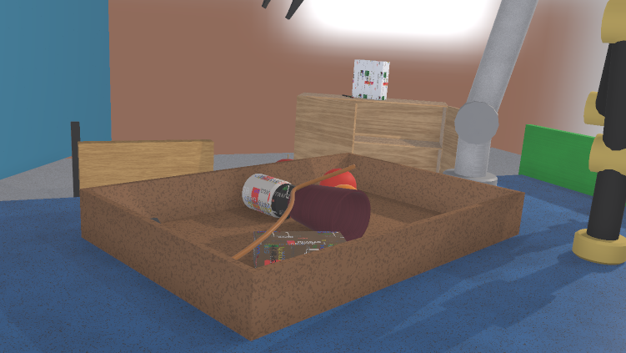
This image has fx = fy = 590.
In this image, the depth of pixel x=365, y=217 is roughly 92.3cm.
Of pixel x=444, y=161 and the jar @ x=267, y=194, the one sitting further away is pixel x=444, y=161.
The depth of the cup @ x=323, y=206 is 87.6cm.
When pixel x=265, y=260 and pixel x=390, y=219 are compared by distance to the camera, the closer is pixel x=265, y=260.
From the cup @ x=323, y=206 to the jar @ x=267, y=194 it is 15.3cm.
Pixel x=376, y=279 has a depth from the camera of 74.3cm.
